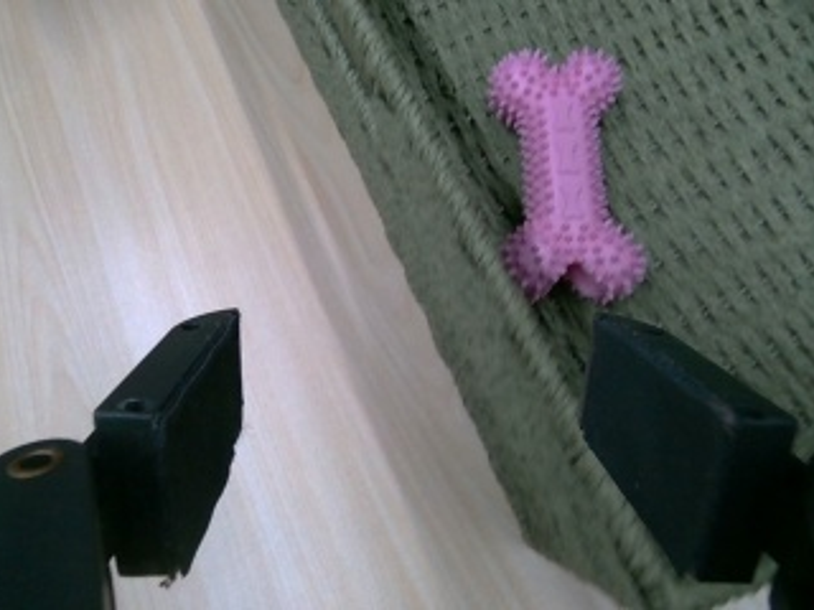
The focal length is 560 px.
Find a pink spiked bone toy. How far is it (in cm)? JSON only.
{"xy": [550, 100], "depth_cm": 24.0}
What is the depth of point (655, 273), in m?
0.242
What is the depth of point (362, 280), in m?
0.261
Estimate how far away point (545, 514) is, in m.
0.185
